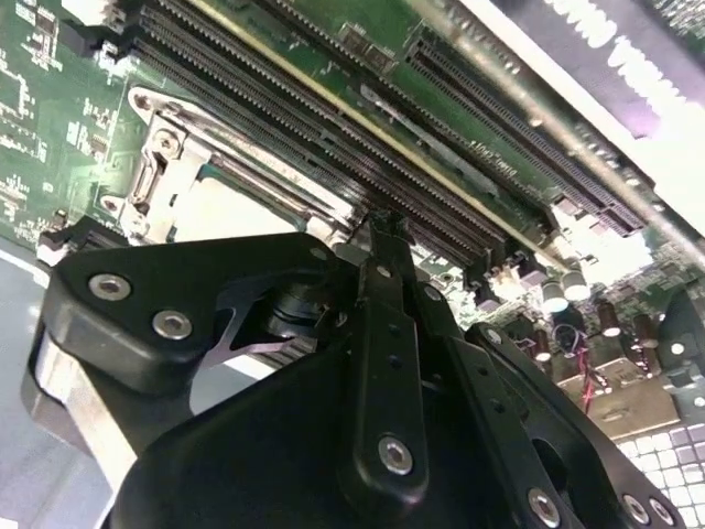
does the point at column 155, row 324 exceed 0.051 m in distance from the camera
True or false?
true
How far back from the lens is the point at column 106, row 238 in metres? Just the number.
0.187
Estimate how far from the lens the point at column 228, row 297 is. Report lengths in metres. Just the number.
0.089
